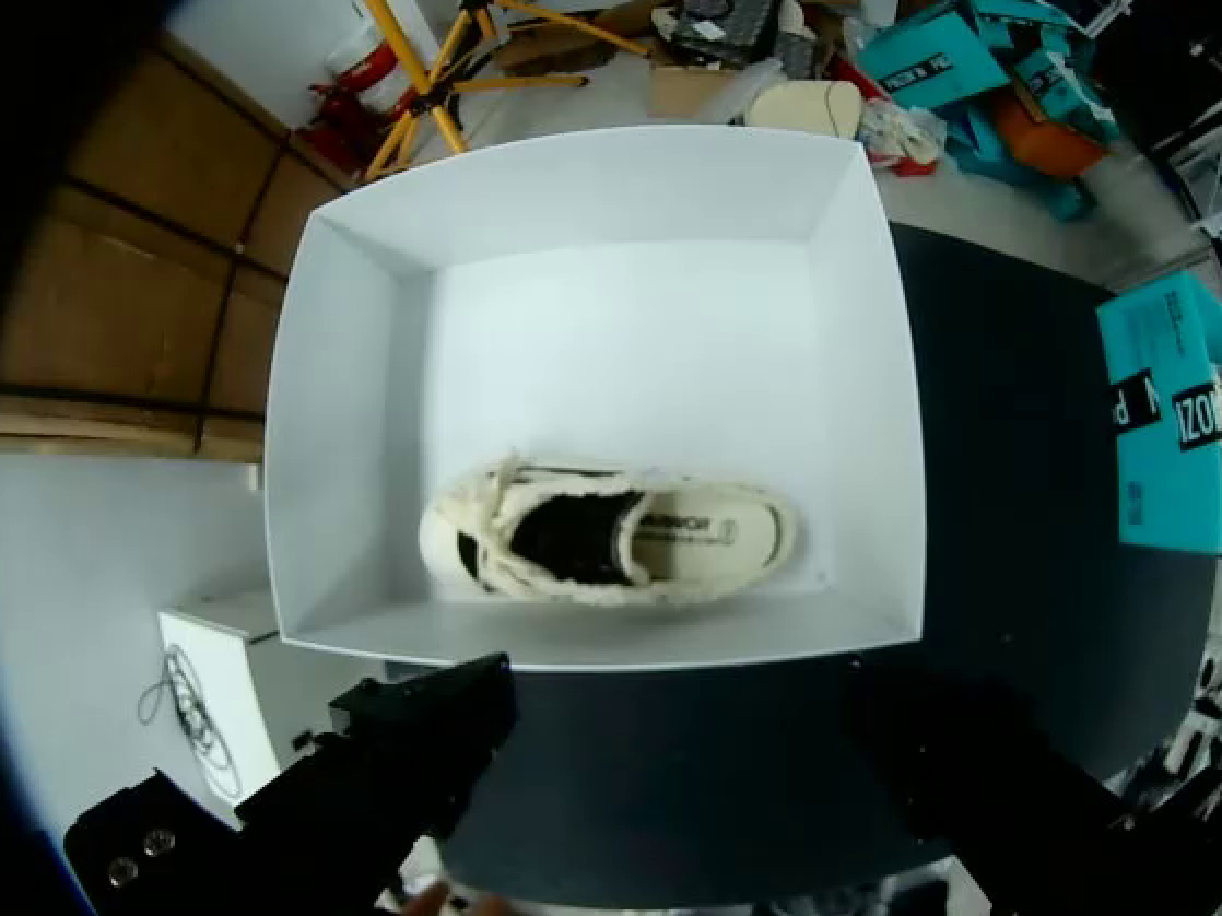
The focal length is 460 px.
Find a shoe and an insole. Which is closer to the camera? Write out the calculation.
Shoe: pixel (530, 532), depth ≈ 28.2 cm
Insole: pixel (700, 534), depth ≈ 31.2 cm
Compare the depths: 28.2 < 31.2
Closer: shoe
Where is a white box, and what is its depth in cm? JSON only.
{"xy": [672, 298], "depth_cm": 33.9}
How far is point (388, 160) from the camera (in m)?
0.89
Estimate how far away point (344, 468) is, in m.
0.28
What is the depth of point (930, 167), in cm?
106.0
